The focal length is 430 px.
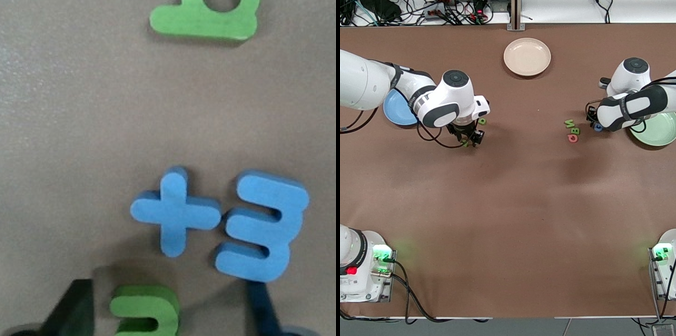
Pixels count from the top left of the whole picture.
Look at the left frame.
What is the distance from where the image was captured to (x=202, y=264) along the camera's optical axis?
0.155m

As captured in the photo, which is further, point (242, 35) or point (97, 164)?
point (97, 164)

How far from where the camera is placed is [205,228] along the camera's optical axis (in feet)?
0.472

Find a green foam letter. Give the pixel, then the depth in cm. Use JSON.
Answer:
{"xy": [147, 318], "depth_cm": 16.4}

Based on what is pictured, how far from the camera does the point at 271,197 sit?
0.453 feet

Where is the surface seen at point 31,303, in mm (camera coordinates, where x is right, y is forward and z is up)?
(-51, 166, -51)

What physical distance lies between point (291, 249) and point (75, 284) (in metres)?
0.078

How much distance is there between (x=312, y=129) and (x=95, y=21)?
79 mm

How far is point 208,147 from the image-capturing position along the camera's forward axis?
144 millimetres

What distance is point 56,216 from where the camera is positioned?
0.513 feet

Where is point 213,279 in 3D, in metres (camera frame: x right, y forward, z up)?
(0.016, 0.156, -0.040)

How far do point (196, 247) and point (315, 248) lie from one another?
4.2 cm

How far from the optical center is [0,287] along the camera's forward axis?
0.166 metres

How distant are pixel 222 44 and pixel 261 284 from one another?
8.4 centimetres

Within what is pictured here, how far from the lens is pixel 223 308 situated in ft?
0.522

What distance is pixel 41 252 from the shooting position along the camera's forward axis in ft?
0.527

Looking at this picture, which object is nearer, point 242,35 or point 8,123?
point 242,35
